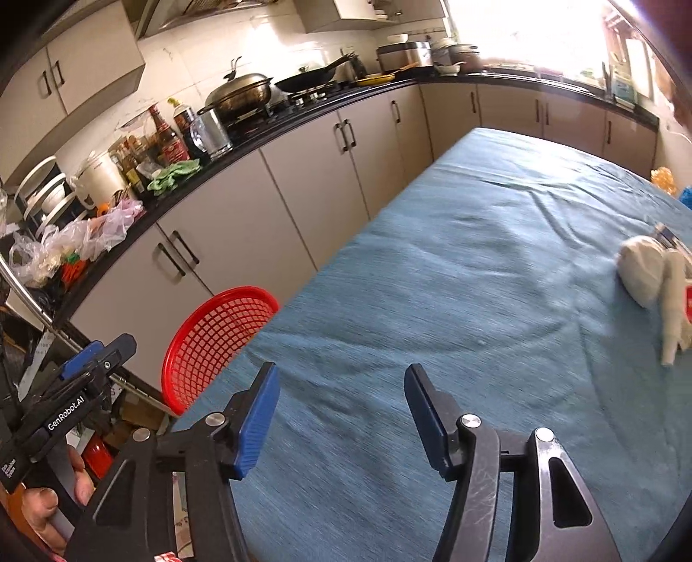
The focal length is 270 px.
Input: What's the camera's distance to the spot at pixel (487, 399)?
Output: ~131 millimeters
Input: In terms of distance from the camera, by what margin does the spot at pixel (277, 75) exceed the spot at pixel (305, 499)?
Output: ~931 millimeters
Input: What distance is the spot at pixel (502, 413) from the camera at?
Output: ~122 millimeters
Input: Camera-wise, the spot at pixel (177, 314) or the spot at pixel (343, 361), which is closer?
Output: the spot at pixel (343, 361)
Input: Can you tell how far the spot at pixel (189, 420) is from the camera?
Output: ~174 millimeters
